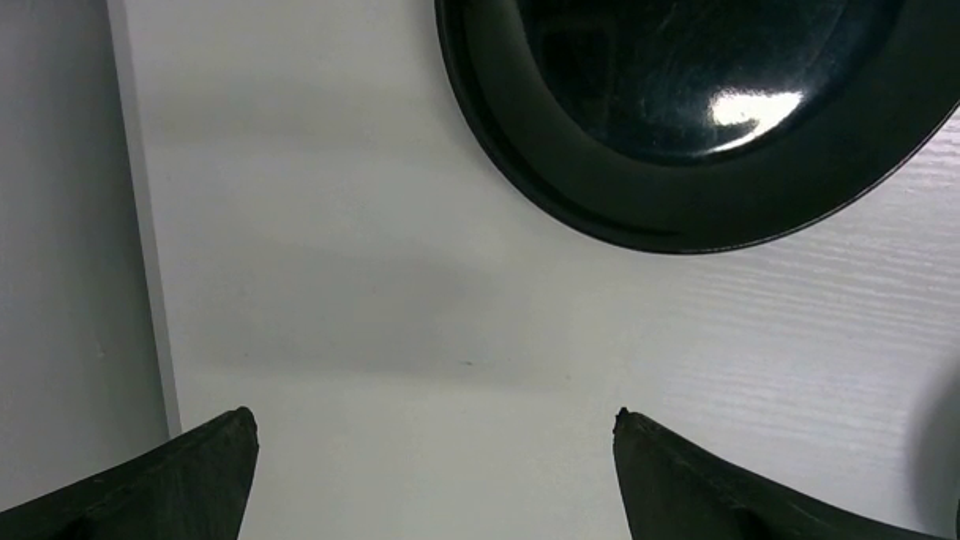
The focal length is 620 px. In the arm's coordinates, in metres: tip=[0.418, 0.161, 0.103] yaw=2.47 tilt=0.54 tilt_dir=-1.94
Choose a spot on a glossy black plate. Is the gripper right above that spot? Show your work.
Glossy black plate: at (670, 109)
Spot straight below the gripper: (482, 315)
Offset right in the image ~ 0.057 m
Offset up in the image ~ 0.071 m
Image right, in the arm's axes = (cos(yaw), sin(yaw)) = (cos(2.47), sin(2.47)) = (-0.783, 0.622)
Image up, in the arm's axes = (-sin(yaw), cos(yaw)) = (-0.622, -0.783)
Move = offset right * image right + offset up * image up = 0.057 * (-0.783, 0.622) + 0.071 * (-0.622, -0.783) = (-0.089, -0.020) m
New position = tip + move = (0.418, 0.161) + (-0.089, -0.020) = (0.329, 0.141) m
Distance to move = sqrt((-0.089)**2 + (-0.020)**2) = 0.091 m
Lined up (within 0.02 m)? 0.091 >= 0.02, so no
